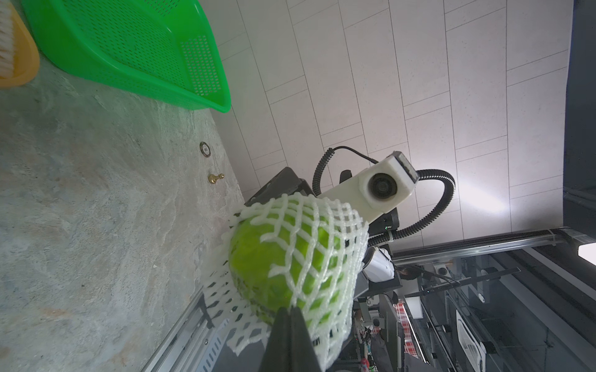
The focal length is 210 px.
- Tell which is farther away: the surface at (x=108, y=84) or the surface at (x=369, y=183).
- Looks like the surface at (x=108, y=84).
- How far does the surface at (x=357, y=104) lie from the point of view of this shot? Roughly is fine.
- Roughly 62 cm.
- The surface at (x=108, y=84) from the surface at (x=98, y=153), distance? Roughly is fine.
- Roughly 11 cm.
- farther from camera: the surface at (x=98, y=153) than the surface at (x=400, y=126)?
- no
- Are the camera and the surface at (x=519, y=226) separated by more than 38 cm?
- yes
